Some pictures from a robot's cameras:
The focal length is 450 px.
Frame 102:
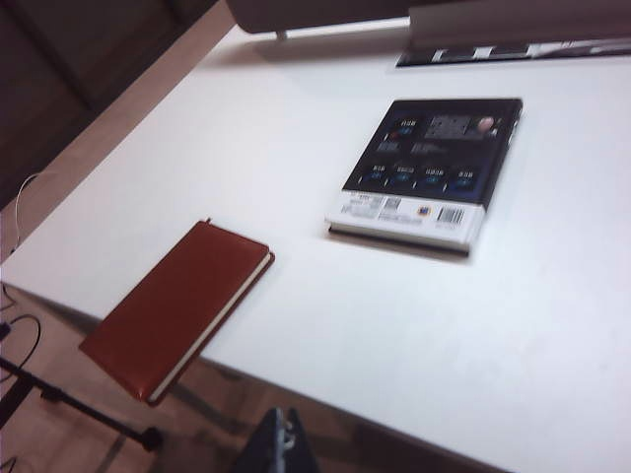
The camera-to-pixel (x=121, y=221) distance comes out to 0.73 meters.
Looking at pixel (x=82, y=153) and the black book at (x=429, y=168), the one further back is pixel (x=82, y=153).
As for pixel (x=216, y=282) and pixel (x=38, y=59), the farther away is pixel (x=38, y=59).
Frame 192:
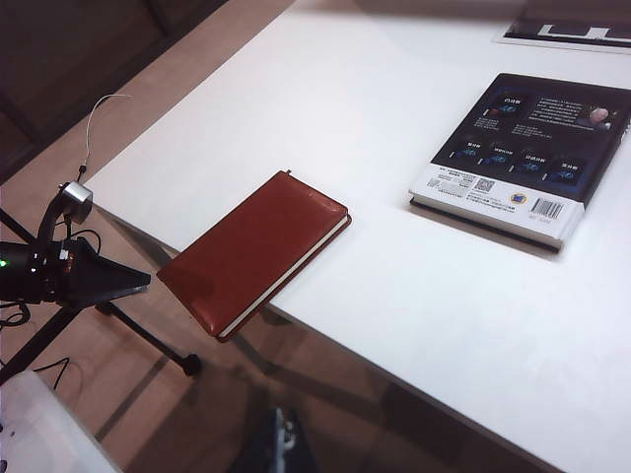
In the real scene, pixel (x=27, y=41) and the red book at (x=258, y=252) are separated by 2.66 meters, point to point.
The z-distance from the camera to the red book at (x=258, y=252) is 0.55 meters.
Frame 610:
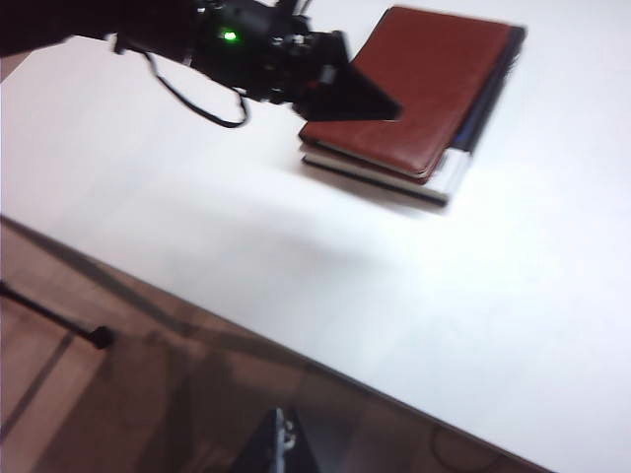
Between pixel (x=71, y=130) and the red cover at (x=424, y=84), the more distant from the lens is pixel (x=71, y=130).
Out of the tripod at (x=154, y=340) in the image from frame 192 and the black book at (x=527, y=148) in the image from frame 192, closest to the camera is the black book.
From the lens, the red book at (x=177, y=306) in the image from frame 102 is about 0.53 meters away.
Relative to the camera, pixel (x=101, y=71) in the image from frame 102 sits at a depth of 3.14 meters.
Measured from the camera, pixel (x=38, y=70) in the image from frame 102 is 2.77 meters away.
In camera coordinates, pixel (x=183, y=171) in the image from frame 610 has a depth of 0.55 meters.
